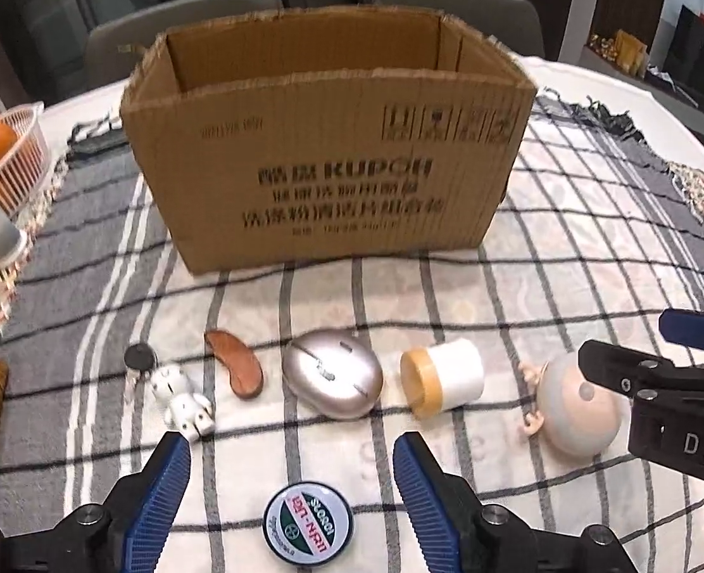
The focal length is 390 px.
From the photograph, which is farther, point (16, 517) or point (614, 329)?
point (614, 329)

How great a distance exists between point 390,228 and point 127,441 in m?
0.23

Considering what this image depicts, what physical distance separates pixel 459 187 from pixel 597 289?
0.553 feet

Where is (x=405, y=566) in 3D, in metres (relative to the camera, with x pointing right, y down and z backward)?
(0.037, 0.155, -0.178)

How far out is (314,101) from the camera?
181 millimetres

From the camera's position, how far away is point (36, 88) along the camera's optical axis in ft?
3.72

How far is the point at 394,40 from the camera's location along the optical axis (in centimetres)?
28.4

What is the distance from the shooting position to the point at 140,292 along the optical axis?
274 millimetres

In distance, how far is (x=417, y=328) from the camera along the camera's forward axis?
267 millimetres

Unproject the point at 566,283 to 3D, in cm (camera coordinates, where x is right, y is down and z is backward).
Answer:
(18.4, -0.9, -29.8)

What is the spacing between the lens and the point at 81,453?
199mm

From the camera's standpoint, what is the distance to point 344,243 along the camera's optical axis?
0.28m

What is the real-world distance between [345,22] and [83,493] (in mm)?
400

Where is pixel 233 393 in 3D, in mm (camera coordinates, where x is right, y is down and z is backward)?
(-75, 68, -233)

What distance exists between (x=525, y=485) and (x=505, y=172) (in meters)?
0.20

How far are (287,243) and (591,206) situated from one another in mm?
325

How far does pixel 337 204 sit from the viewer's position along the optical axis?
24.5cm

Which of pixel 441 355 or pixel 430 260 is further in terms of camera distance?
pixel 430 260

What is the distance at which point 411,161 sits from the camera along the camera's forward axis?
0.731 feet

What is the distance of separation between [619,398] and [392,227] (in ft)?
0.65
